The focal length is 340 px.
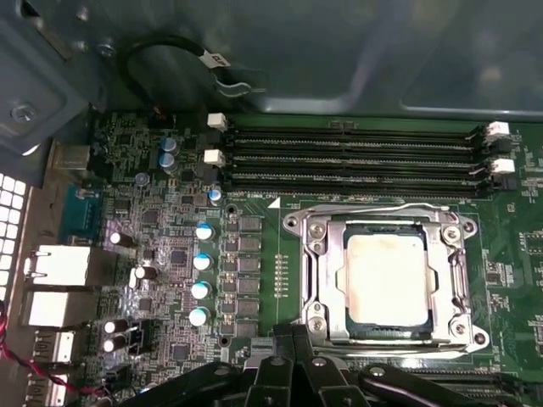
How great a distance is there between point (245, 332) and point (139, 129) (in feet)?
0.410

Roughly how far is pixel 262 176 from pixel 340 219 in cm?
4.7

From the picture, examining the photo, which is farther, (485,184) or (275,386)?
(485,184)

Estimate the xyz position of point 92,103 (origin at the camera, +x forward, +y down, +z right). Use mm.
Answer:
(144, -44, -76)

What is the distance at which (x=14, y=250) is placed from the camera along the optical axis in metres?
0.137

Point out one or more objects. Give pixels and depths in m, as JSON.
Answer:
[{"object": "cpu", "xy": [389, 275], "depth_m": 0.164}]

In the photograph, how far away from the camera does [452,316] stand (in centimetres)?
16.2

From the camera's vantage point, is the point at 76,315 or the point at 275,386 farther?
the point at 76,315

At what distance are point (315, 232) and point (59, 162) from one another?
12.8 centimetres

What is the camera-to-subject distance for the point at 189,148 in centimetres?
18.7

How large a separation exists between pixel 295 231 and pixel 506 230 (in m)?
0.113

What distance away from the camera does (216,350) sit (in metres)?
0.163

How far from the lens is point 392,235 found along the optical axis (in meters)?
0.169

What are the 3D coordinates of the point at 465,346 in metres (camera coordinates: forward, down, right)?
(0.162, 0.068, 0.095)

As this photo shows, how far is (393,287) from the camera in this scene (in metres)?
0.163

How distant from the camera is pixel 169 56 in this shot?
148mm

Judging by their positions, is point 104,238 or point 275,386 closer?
point 275,386

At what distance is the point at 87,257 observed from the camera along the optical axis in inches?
5.72
